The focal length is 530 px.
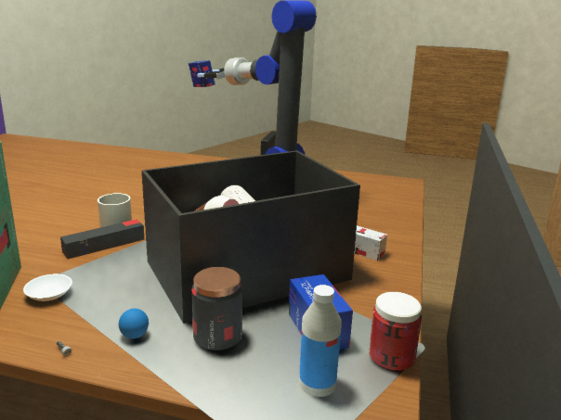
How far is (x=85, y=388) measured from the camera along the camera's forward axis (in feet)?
2.787

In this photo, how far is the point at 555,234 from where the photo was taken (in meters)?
2.565

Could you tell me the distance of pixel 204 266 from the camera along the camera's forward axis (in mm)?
967

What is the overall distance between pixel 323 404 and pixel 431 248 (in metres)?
1.970

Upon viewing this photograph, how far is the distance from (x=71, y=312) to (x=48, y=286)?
0.366 feet

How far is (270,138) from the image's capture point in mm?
2558

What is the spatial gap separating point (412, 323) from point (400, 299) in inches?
1.89

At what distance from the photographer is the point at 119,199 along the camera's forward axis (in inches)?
53.00

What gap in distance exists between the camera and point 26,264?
1.172 metres

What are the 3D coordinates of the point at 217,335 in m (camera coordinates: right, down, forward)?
(-0.106, 0.212, 0.904)

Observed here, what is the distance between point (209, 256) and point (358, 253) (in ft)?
1.426

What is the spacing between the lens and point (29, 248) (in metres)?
1.243

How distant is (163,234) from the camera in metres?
1.021

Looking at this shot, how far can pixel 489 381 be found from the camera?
111.6 centimetres

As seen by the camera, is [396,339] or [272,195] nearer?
[396,339]

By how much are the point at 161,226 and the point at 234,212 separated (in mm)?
171

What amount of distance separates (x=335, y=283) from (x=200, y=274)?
0.342 metres

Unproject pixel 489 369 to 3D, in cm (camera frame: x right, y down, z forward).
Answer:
(43.6, 33.4, 113.0)

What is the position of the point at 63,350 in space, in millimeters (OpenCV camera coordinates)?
(-363, 236, 890)
